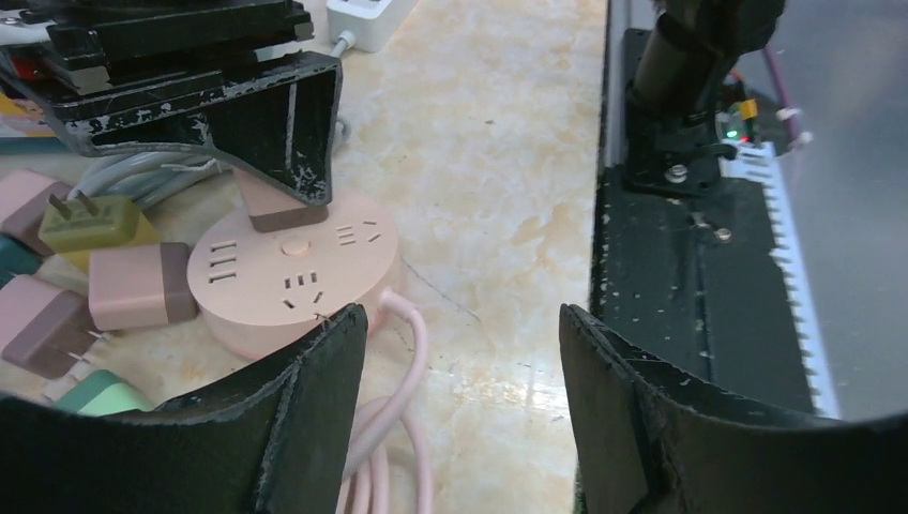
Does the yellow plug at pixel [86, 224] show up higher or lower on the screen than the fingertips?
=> Higher
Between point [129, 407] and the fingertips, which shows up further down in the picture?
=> Point [129, 407]
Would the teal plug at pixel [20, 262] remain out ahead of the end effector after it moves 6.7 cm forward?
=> Yes
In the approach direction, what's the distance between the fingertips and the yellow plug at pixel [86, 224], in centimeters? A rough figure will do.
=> 9
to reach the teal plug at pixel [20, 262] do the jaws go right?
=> No
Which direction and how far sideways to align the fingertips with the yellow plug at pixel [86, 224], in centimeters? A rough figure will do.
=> left by 20
